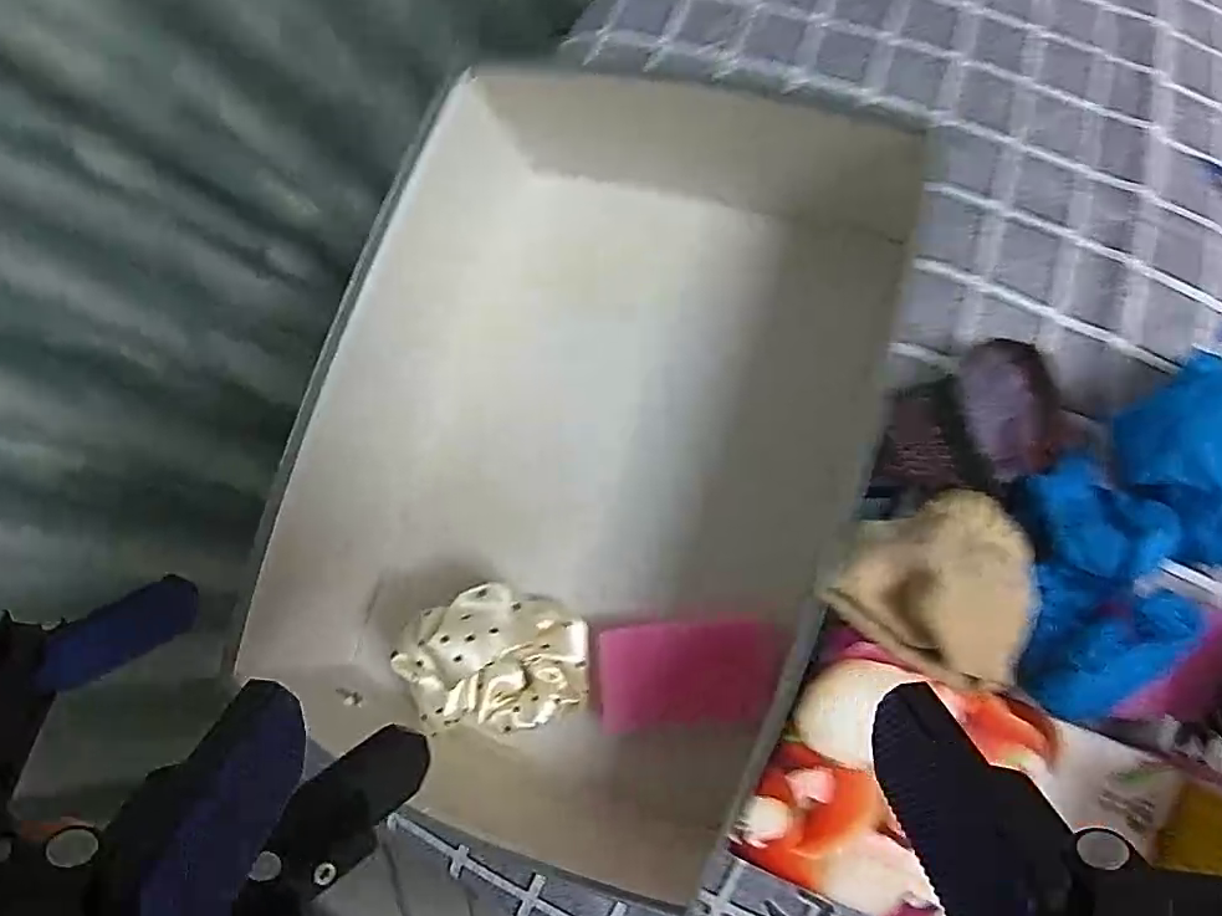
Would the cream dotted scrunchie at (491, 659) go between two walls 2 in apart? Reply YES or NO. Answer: NO
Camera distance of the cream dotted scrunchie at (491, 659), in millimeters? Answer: 288 mm
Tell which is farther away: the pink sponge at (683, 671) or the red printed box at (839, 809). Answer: The pink sponge
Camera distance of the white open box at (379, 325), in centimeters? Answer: 30.8 cm
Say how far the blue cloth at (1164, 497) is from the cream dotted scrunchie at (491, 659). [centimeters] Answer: 27.3 cm
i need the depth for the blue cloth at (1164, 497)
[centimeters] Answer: 23.6 cm
